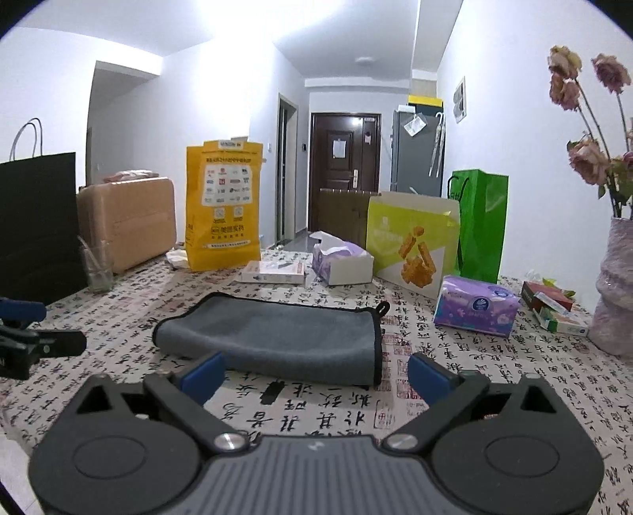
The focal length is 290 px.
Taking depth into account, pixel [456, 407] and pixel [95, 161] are 483.7 centimeters apart.
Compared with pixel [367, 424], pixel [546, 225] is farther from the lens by 51.4 centimeters.
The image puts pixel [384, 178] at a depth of 445.5 centimeters.
